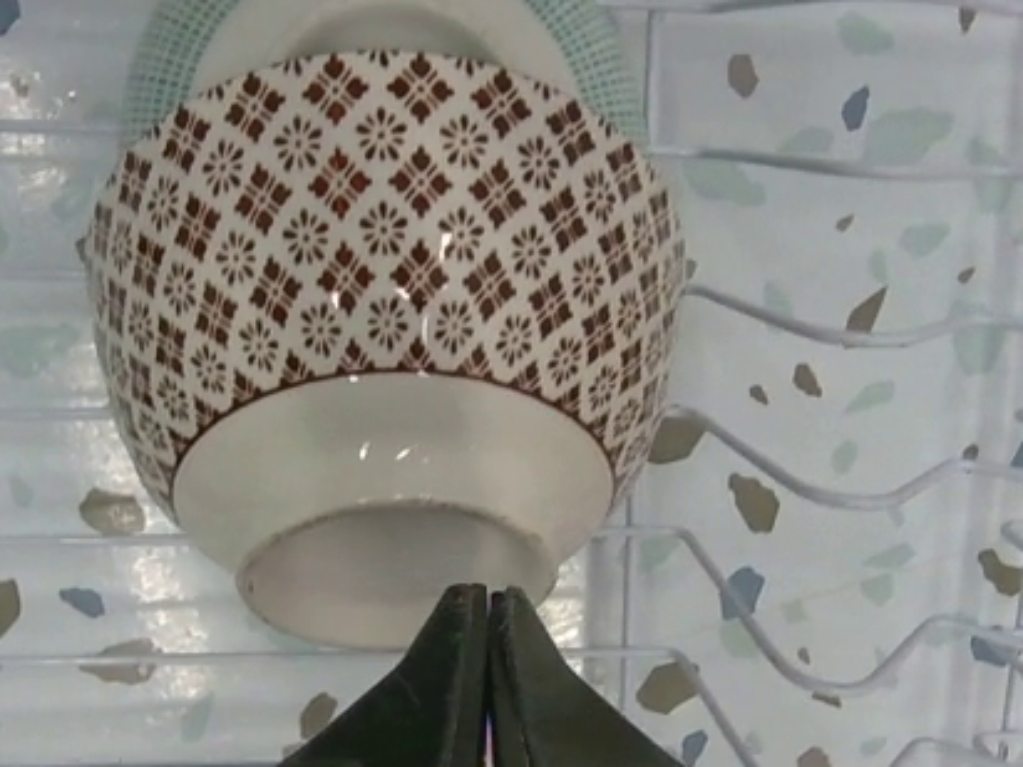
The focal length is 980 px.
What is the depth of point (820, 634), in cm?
27.8
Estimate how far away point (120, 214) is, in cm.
15.7
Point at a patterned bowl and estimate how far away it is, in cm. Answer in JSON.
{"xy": [391, 271], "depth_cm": 13.9}
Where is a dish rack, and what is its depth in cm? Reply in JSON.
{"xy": [919, 549], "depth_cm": 27.7}
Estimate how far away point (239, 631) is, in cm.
25.5
